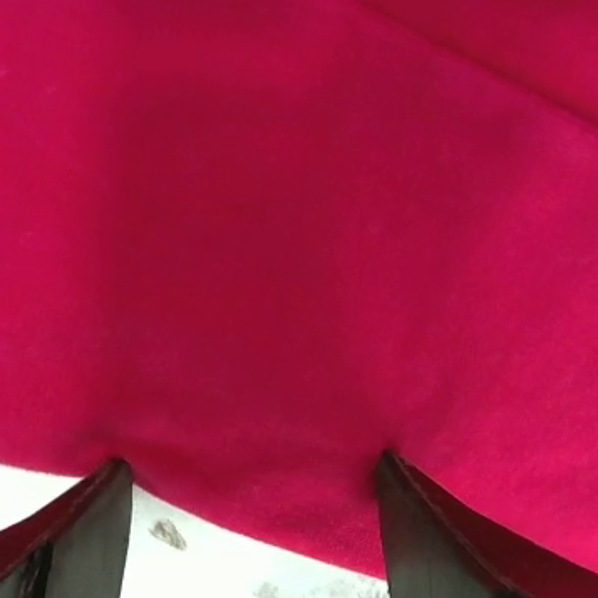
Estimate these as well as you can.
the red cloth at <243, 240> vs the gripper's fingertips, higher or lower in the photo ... higher
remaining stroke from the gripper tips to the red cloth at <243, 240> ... 2.1 centimetres
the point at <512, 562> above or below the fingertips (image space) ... below
